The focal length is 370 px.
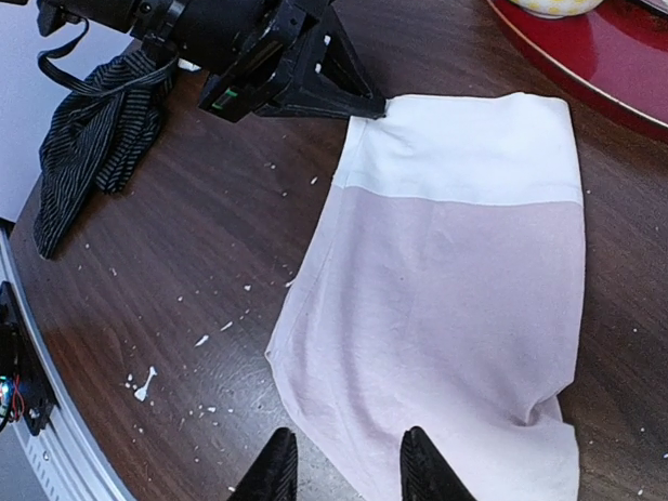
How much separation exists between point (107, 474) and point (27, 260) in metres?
0.271

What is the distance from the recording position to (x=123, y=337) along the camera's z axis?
0.257 m

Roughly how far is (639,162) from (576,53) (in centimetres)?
9.1

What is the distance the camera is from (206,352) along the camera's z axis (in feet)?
0.754

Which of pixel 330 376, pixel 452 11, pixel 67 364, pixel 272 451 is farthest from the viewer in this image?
pixel 67 364

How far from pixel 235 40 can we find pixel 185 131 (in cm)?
16.1

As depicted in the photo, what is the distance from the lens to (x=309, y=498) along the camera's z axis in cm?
18.5

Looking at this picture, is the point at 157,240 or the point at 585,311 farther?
the point at 157,240

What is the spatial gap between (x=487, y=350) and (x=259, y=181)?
17.9 centimetres

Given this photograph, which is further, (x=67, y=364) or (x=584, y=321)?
(x=67, y=364)

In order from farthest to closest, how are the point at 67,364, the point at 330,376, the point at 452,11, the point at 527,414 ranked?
the point at 67,364 > the point at 452,11 > the point at 330,376 > the point at 527,414

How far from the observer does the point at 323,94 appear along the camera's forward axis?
18.2 cm

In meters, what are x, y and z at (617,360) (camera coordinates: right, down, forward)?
(0.152, 0.060, 0.151)

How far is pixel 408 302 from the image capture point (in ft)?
0.626

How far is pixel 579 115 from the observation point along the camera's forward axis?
187mm

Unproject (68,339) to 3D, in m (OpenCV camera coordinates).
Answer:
(-0.252, 0.084, 0.281)

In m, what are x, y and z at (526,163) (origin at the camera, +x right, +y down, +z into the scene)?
(0.109, -0.049, 0.185)

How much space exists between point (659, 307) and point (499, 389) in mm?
107

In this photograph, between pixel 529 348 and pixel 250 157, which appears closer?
pixel 529 348

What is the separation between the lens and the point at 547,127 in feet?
0.603

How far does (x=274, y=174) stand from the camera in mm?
244

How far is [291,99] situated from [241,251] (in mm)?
107

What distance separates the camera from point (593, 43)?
0.630 ft
